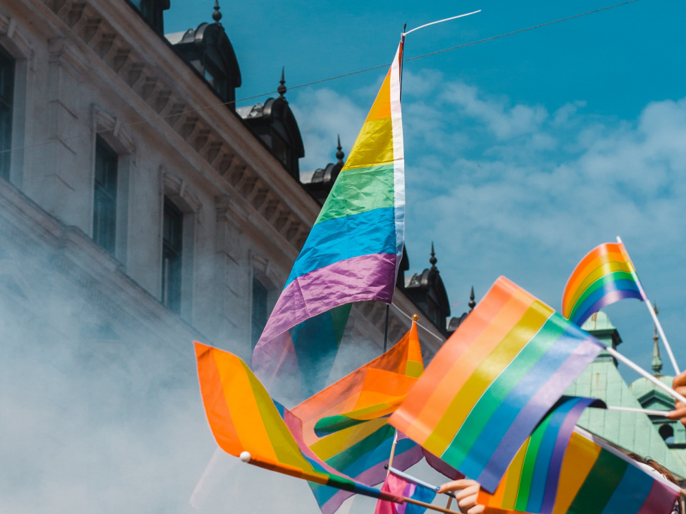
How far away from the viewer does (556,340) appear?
414cm

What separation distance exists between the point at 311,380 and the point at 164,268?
9029 millimetres

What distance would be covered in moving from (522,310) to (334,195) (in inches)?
128

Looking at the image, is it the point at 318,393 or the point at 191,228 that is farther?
the point at 191,228

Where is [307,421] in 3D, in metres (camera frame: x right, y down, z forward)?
(-0.21, 0.97, 6.85)

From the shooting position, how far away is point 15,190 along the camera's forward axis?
41.8 feet

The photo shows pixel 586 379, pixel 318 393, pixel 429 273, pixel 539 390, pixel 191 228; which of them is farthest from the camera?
pixel 586 379

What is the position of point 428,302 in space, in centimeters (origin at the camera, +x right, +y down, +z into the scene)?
(186, 99, 2529)

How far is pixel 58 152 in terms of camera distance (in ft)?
45.7

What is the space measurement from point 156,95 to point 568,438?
12602mm

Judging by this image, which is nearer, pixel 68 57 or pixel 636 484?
pixel 636 484

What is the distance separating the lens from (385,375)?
6.65 m

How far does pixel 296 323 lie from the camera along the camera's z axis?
22.5 feet

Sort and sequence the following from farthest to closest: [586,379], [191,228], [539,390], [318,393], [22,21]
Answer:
[586,379], [191,228], [22,21], [318,393], [539,390]

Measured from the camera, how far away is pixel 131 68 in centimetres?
1560

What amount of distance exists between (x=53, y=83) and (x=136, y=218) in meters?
2.23

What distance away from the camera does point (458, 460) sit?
4.08 metres

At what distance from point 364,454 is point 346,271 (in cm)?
109

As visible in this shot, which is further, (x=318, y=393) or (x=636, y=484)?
(x=318, y=393)

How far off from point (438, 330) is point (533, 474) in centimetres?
2046

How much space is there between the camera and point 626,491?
4.42 meters

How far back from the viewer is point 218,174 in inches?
697

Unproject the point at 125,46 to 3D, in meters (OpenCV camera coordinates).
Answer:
(-2.85, -2.76, 15.29)
